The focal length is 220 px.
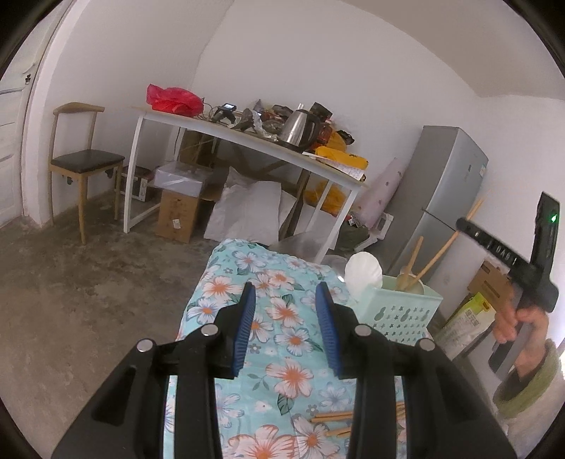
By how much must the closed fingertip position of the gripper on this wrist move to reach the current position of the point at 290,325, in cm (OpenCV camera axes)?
(1.2, 10.6, 20.2)

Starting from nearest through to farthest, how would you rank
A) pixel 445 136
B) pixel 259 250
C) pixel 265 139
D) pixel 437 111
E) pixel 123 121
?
pixel 259 250, pixel 265 139, pixel 123 121, pixel 445 136, pixel 437 111

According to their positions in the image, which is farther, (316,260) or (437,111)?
(437,111)

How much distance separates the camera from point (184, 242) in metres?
1.208

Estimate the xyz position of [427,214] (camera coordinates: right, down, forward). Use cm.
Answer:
(126.3, -20.4, 158.4)

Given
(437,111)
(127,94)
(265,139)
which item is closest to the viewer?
(265,139)

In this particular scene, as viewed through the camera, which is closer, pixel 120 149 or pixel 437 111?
pixel 120 149

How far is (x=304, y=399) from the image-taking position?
21.6 centimetres

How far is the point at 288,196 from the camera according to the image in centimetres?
149.3

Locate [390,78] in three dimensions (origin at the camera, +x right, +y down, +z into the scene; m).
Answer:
(1.108, -1.651, 1.587)

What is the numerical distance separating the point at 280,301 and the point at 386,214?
200.1 centimetres

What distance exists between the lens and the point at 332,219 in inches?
70.92

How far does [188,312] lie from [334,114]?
2.092 metres

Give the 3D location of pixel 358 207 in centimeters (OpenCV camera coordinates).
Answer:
(76.1, -31.1, 209.3)

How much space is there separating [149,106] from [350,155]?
989 millimetres

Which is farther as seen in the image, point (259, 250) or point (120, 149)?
point (120, 149)

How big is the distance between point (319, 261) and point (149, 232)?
1003 mm

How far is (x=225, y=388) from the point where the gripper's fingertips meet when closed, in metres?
0.159

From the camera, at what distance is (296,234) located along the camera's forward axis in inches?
60.47

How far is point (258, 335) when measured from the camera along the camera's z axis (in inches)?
11.24

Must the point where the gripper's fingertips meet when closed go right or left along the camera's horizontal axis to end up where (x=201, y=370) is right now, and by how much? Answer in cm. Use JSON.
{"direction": "left", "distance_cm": 2.5}

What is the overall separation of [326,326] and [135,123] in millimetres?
1927

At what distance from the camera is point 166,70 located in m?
1.238

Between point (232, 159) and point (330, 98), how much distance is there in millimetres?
1108

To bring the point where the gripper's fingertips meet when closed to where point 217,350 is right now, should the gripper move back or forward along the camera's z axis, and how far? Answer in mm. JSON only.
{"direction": "back", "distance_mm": 61}

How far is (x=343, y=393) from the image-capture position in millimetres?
239

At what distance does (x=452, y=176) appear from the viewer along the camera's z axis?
1.419 meters
